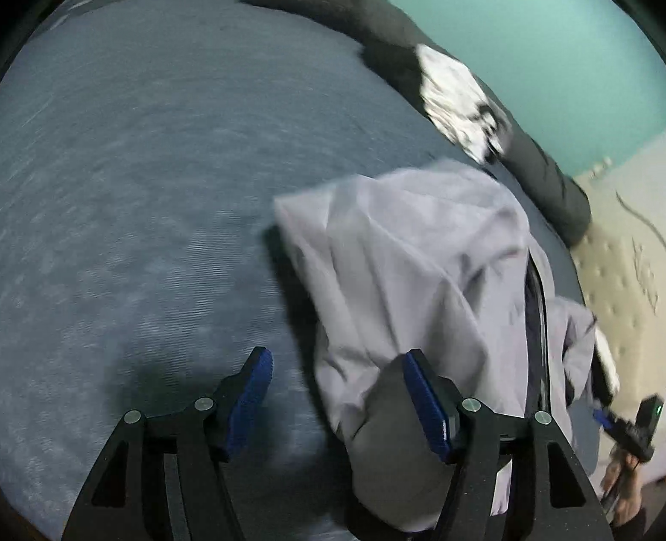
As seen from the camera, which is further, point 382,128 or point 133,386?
point 382,128

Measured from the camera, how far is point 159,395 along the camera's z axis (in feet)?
0.314

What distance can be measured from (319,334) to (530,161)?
1.116 m

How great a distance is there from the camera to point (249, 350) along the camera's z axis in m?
0.132

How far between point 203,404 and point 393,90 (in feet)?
2.090

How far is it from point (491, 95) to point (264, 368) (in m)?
1.167

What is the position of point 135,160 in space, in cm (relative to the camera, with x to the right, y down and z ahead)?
(-13.9, -7.9, 13.4)

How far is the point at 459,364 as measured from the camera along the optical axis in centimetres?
12.3

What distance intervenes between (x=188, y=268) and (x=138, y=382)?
0.224 feet

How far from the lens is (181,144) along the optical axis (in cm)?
16.0

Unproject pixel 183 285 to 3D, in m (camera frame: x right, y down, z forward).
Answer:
(-0.081, 0.008, 0.126)

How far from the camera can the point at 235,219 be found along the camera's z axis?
160 mm

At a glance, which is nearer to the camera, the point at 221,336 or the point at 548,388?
the point at 221,336

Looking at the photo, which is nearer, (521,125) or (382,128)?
(382,128)

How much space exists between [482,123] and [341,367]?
765 millimetres

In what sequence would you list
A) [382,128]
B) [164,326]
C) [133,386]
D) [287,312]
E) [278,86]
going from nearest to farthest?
[133,386]
[164,326]
[287,312]
[278,86]
[382,128]

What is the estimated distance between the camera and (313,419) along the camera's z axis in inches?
5.22

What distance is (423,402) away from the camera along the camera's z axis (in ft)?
0.268

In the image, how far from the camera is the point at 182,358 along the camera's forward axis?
0.110 meters

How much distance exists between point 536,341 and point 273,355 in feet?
1.263

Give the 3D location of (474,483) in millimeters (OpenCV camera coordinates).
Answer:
(32, 48, 39)

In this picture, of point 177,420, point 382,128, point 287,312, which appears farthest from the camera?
point 382,128

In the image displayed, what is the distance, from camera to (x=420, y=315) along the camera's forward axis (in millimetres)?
134
